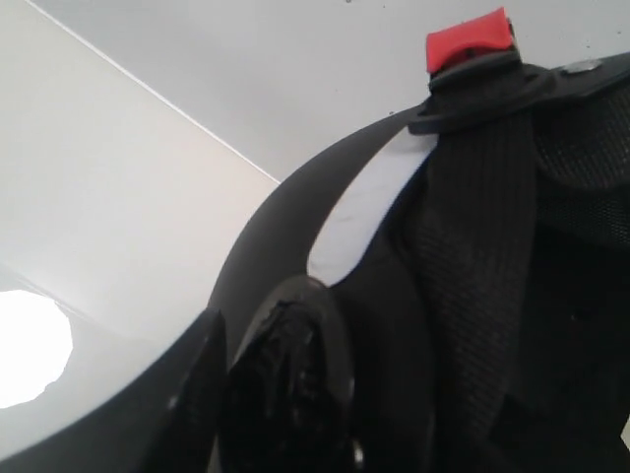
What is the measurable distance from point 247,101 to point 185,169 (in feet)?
0.418

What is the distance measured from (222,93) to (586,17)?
15.23 inches

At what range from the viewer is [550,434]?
72mm

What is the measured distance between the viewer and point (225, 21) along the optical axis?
19.98 inches

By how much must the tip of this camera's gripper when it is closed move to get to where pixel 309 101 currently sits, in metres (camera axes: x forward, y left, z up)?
(0.443, 0.004, 0.165)

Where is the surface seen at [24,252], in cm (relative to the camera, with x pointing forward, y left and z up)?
(57.7, 34.1, -4.2)

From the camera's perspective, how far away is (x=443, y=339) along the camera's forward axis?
3.14 inches

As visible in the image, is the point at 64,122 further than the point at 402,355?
Yes

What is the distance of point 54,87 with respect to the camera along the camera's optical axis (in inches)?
23.16

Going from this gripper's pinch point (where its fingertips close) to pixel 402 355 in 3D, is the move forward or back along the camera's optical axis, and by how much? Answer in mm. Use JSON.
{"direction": "back", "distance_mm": 39}

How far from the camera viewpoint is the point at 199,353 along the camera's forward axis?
0.093m

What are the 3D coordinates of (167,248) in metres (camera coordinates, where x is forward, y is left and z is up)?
(0.633, 0.190, -0.042)

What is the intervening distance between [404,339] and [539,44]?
453 millimetres

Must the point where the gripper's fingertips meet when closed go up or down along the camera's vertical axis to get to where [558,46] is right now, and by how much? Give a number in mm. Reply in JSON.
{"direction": "up", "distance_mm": 187}

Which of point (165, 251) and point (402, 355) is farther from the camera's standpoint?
point (165, 251)

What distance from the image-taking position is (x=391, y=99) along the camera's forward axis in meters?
0.523

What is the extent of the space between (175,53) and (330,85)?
0.613 ft

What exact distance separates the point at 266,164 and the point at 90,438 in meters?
0.630

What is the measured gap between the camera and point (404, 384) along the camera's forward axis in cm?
7.8

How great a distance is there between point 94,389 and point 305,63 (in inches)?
18.24

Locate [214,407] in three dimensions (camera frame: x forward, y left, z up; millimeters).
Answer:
(96, 20, -37)

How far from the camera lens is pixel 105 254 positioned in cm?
60.5

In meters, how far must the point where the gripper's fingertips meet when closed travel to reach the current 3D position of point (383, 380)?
0.041

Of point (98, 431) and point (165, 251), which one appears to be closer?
point (98, 431)

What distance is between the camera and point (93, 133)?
603mm
